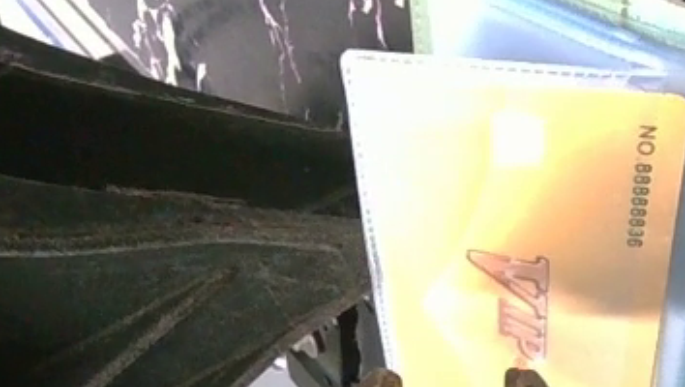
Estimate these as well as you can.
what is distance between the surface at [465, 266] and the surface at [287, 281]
About 0.034 m.
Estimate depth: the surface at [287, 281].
About 0.161 m.
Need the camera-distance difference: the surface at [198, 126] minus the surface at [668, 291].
About 0.032 m.
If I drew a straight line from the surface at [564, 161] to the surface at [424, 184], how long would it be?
About 0.024 m.
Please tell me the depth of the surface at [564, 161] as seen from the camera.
About 0.137 m.
